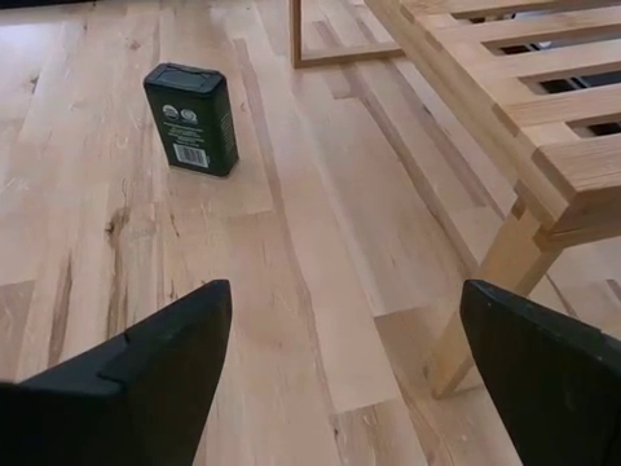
Input: Which has the larger depth value, the spot at pixel (x=35, y=65) or the black tin located at (x=192, y=117)?
Output: the spot at pixel (x=35, y=65)
Input: Calculate the distance from the spot at pixel (x=35, y=65) to the black tin located at (x=192, y=117). No need to be exact. Spell it out.
Output: thirty-one centimetres
Input: I'm checking: the spot at pixel (x=390, y=346) further than 20 centimetres from the camera? Write 1 for yes and 0 for no.
Output: 1
